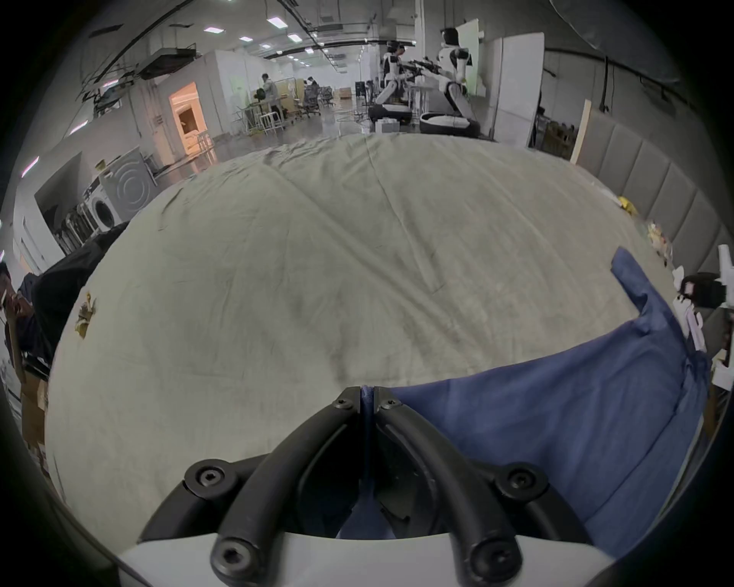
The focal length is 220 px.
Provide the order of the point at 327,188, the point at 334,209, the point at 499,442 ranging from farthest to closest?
the point at 327,188, the point at 334,209, the point at 499,442

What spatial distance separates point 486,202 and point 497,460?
33.8 cm

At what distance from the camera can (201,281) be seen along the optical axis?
8.36 inches

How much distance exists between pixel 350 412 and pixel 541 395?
0.130 metres

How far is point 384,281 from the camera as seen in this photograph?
7.79 inches

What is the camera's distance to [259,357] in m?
0.156

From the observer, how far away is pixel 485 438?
0.101m

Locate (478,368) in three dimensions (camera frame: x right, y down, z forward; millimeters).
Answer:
(83, 56, 143)

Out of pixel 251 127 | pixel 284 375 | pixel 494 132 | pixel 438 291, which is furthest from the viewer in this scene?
pixel 251 127

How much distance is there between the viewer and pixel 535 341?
0.152m

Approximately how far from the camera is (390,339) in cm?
16.3

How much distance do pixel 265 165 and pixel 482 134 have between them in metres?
3.727

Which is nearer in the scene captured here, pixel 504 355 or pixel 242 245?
pixel 504 355

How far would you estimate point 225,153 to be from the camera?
3.116 m

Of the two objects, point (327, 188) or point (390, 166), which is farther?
point (390, 166)

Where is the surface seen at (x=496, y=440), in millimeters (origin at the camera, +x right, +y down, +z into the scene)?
(79, 90, 98)

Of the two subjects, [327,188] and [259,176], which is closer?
[327,188]

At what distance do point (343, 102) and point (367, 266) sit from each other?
6.405 m

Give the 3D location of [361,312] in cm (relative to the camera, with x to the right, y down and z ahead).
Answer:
(-0.5, 1.4, 17.9)

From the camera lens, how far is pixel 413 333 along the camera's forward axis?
164 millimetres

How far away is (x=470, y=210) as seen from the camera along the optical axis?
0.905ft

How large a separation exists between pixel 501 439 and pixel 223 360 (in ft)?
0.707

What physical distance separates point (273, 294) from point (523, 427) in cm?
22.8
